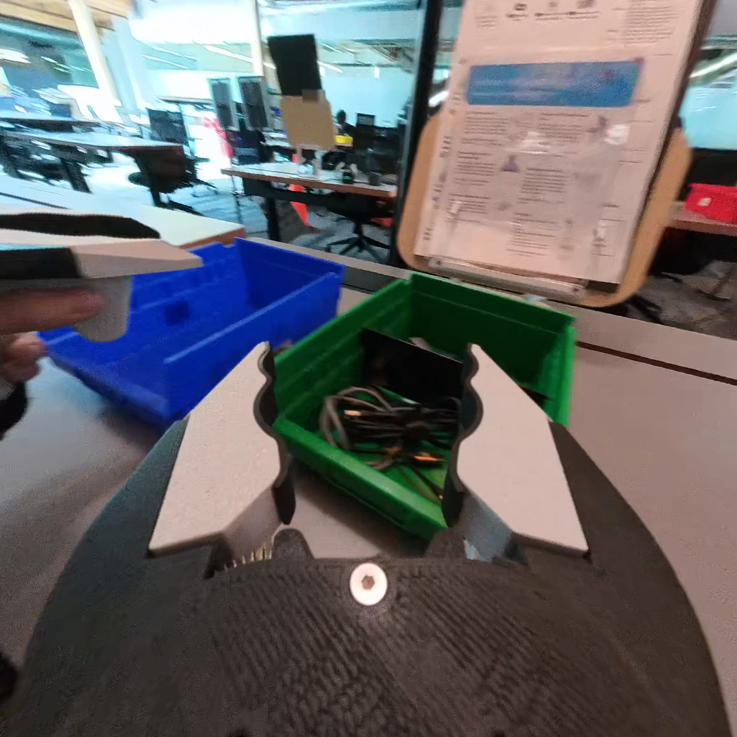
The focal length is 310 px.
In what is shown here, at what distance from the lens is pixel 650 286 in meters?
2.855

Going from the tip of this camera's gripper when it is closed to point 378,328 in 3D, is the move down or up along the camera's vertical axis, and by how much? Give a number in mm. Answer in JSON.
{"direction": "up", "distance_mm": 37}

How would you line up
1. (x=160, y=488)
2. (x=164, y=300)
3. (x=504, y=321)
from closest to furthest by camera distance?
1. (x=160, y=488)
2. (x=504, y=321)
3. (x=164, y=300)

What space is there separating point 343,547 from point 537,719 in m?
0.227

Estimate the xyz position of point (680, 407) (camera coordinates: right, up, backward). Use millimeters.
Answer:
(403, -50, -400)

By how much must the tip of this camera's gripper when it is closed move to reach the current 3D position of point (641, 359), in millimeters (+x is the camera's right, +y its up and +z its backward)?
(430, -1, -334)

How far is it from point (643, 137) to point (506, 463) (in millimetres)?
552

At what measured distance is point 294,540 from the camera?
58 millimetres

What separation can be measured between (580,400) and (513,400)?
381 millimetres

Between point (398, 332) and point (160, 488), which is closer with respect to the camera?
point (160, 488)

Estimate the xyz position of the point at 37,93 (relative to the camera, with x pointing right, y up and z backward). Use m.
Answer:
(-4.668, 3.877, -4.365)

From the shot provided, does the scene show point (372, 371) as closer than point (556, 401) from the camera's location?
No

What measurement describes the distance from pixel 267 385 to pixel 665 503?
1.249 ft

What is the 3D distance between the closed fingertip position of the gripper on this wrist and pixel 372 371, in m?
0.226

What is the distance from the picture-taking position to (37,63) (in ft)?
14.425

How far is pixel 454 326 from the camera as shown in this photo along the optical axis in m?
0.440

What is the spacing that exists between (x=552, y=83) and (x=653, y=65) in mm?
112

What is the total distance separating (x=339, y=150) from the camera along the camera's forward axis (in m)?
2.479

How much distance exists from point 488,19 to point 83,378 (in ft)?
2.275

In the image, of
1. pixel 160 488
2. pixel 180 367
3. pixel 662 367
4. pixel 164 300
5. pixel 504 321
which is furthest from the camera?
pixel 662 367

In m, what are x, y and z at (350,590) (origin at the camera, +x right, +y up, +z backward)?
(-0.003, -0.035, -0.049)

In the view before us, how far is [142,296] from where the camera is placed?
403 millimetres

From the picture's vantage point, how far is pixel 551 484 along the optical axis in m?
0.070

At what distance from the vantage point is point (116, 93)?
481.0 cm

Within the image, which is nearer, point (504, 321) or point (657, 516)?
point (657, 516)

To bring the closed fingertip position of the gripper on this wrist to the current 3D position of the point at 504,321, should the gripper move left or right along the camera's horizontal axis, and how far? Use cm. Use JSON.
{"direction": "right", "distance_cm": 17.6}

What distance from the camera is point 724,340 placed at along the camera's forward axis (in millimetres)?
556
